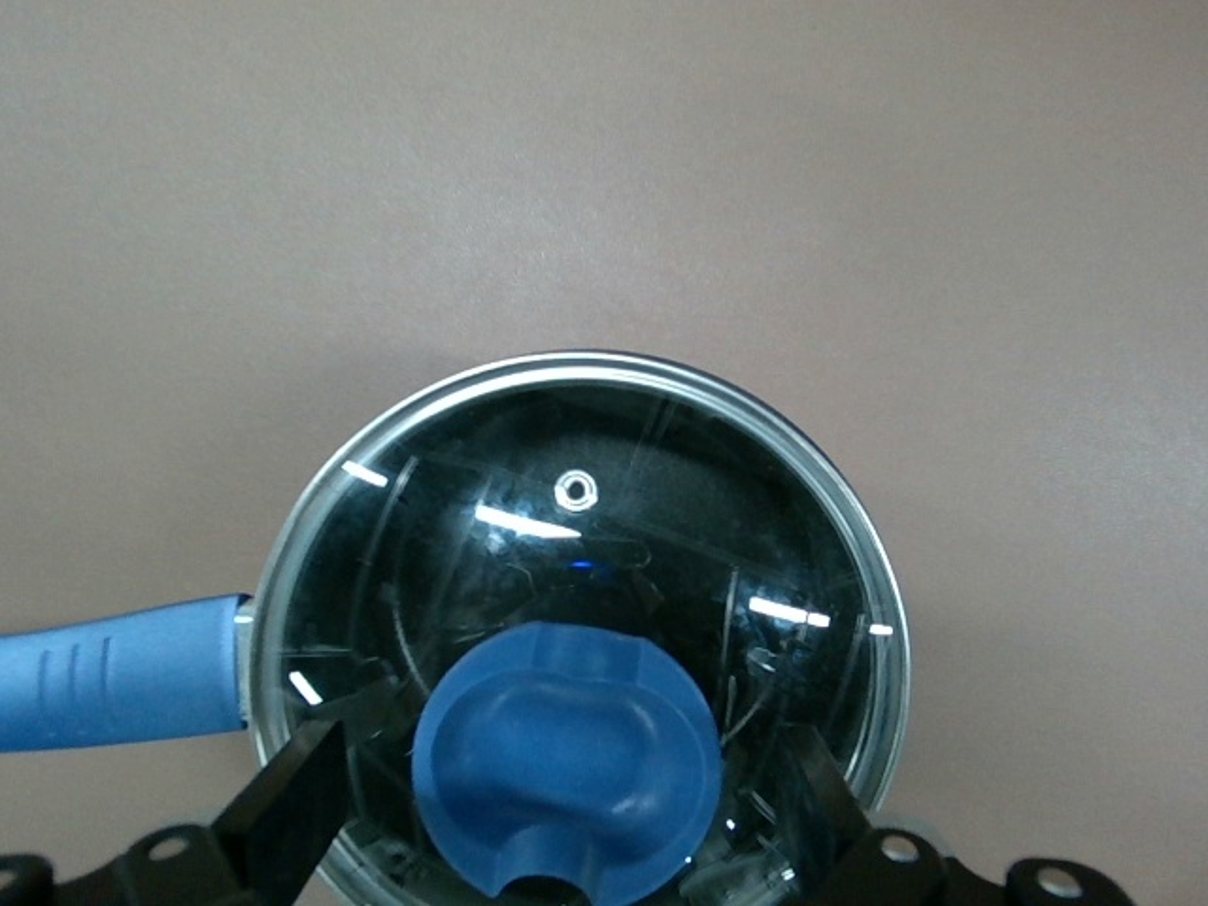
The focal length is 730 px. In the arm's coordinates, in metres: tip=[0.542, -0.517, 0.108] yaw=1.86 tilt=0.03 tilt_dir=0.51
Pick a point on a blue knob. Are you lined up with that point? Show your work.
Blue knob: pixel (567, 761)
Where the gripper would land: (564, 737)
Offset right in the picture ≈ 0.002 m
Offset up in the picture ≈ 0.007 m (as if seen from straight overhead; perspective puts the point's pixel below the landing spot)
Picture right, in the arm's axes = (cos(yaw), sin(yaw)) = (cos(1.86), sin(1.86)) = (-0.285, 0.958)
Picture up, in the arm's axes = (-sin(yaw), cos(yaw)) = (-0.958, -0.285)
Move = offset right × picture right + offset up × picture up = 0.002 × (-0.285, 0.958) + 0.007 × (-0.958, -0.285) = (-0.007, 0.000) m
New position = tip + move = (0.542, -0.517) + (-0.007, 0.000) = (0.535, -0.517) m
Length of the move = √((-0.007)² + 0.000²) = 0.007 m
Lined up (within 0.02 m)? 0.007 < 0.02, so yes
